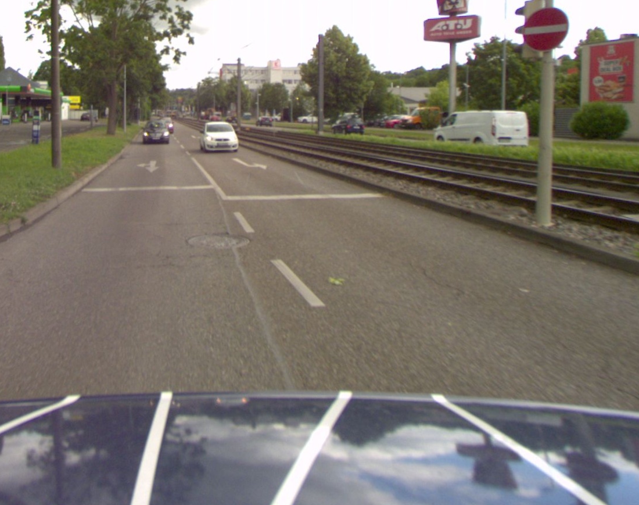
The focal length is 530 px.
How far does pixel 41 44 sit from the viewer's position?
113 feet

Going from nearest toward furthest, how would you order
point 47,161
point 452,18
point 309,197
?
point 309,197 → point 47,161 → point 452,18

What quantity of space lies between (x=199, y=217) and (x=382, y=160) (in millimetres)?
11282

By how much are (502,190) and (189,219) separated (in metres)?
7.25

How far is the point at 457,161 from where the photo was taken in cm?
1879

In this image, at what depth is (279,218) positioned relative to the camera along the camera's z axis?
8.48 metres

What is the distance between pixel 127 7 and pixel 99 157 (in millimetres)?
22198

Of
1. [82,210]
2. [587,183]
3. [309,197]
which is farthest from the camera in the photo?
[587,183]

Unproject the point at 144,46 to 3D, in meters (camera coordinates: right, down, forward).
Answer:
(-11.86, -13.85, 33.43)

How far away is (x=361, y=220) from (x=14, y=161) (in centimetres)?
1259

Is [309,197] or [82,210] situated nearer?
[82,210]

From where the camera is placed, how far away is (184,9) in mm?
31573

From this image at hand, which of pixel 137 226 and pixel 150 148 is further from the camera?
pixel 150 148

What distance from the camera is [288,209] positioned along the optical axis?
9.34 metres

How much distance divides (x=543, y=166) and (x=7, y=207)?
15.0 m

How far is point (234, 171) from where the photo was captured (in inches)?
615

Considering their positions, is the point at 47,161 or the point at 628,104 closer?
the point at 47,161

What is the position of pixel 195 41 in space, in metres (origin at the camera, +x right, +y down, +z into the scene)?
(-8.39, -14.25, 34.13)

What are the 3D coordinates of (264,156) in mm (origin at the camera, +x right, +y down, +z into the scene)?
(-2203, -3656, 20916)

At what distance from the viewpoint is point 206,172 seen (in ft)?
48.4

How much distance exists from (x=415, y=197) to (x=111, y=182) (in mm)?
8254

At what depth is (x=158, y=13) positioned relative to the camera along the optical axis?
3054cm

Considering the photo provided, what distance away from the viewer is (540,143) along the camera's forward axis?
21.4m
